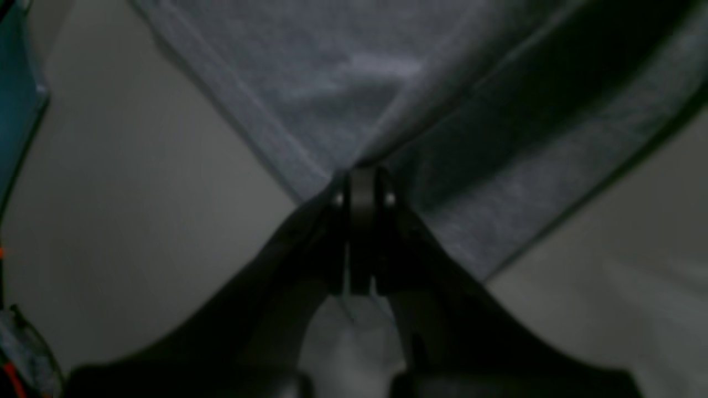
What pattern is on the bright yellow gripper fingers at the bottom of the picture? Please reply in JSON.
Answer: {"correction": "The gripper fingers are black, not bright yellow, and no pattern is visible on them."}
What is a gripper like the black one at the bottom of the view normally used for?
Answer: A gripper is normally used for grasping and holding objects so they can be moved.
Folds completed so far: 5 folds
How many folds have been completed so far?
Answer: So far, 5 folds have been completed.
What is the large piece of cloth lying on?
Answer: The cloth is lying on a smooth, pale grey surface.
Now find how far the fabric at (342, 83) is from the spot at pixel (166, 289). Report lengths in mm.
Answer: 197
